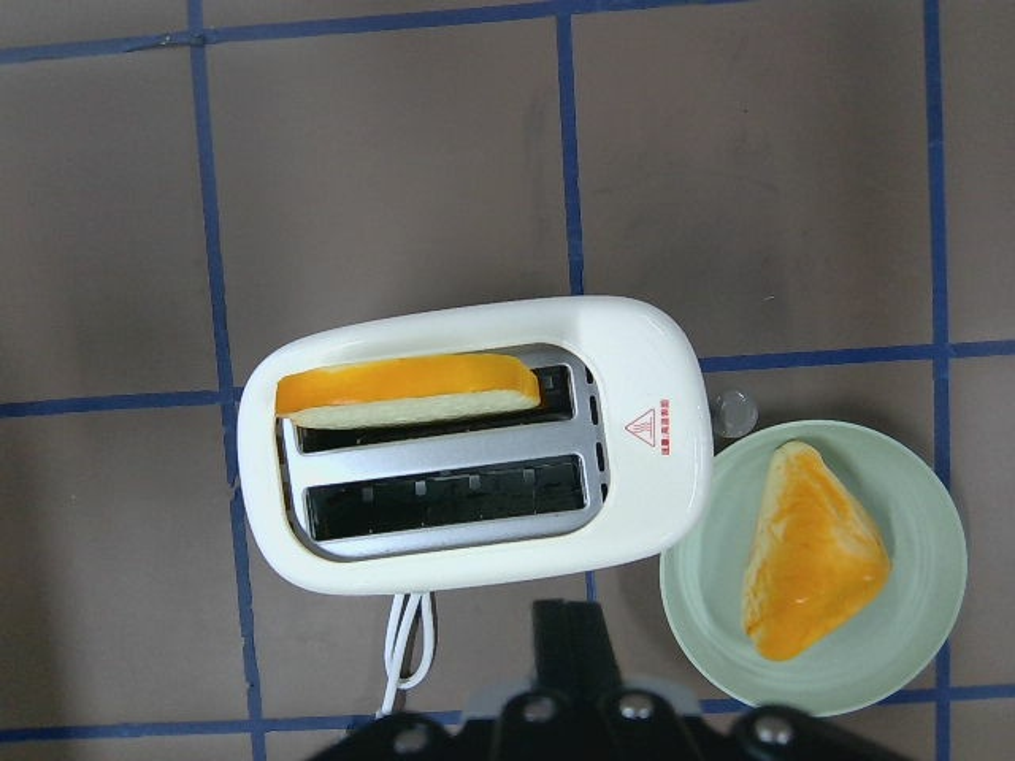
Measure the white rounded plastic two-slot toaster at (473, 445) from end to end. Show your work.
Physical size ≈ 21.8 cm
Edges: (242, 474), (709, 417)
Size in pixels = sqrt((709 - 242)^2 + (474 - 417)^2) = 470 px
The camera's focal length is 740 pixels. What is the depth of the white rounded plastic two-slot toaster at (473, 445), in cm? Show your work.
Distance = focal length * physical size / size in pixels = 740 * 21.8 / 470 = 34.3 cm
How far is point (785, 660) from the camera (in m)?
0.500
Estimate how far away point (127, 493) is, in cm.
51.7
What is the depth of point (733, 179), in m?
0.485
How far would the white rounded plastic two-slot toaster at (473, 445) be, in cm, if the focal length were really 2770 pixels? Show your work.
Distance = focal length * physical size / size in pixels = 2770 * 21.8 / 470 = 128.5 cm
